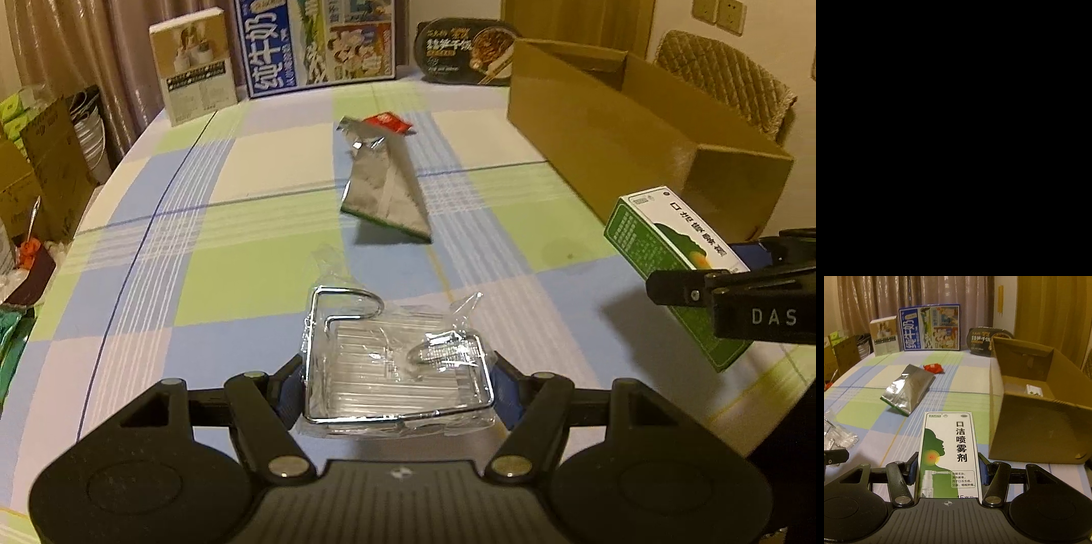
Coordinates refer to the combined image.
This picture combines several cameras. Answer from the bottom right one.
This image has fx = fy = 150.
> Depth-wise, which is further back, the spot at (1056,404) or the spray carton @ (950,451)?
The more distant is the spot at (1056,404).
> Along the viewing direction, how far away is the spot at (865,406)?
Estimated at 37 cm.
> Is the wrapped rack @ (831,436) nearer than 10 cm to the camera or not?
no
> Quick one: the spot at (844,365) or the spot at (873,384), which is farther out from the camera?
My answer is the spot at (844,365).
